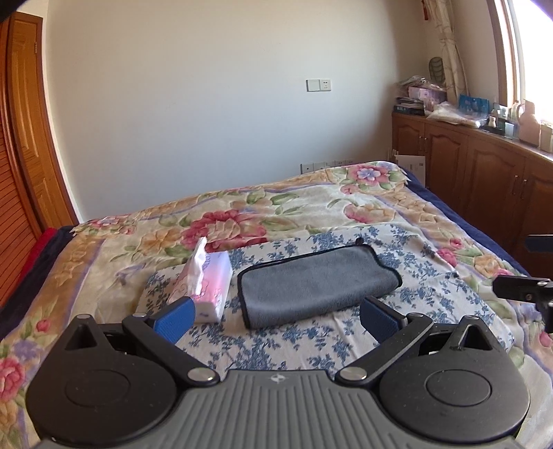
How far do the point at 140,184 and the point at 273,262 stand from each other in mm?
1462

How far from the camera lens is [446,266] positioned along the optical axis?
48.0 centimetres

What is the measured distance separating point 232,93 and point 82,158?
1.16m

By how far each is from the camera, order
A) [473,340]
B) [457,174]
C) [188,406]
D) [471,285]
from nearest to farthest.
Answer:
[188,406] < [473,340] < [471,285] < [457,174]

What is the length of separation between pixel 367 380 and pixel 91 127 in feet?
6.43

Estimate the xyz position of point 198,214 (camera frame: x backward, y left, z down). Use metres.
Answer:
(-0.874, 0.281, -0.087)

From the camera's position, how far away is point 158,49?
1.16 metres

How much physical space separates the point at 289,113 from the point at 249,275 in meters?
1.38

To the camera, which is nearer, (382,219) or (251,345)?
(251,345)

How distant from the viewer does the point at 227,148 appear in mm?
1604

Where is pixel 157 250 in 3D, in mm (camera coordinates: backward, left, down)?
(-716, 365, 33)

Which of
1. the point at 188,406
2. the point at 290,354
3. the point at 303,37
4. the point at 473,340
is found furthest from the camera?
the point at 303,37

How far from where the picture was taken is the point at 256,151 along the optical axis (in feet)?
5.42

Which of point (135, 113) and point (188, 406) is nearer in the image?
point (188, 406)

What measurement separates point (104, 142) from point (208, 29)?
3.333 feet

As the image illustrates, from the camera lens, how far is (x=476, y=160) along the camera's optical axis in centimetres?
101.0

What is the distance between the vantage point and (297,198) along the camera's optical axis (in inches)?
35.58

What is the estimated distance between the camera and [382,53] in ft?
4.61

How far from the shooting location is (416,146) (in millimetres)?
1499

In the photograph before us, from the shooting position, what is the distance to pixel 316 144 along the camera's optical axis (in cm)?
170.1

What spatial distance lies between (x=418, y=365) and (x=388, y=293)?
0.41 m

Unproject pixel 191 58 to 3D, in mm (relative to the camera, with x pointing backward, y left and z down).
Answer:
(-1244, 542, -1129)

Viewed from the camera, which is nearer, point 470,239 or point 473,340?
point 473,340
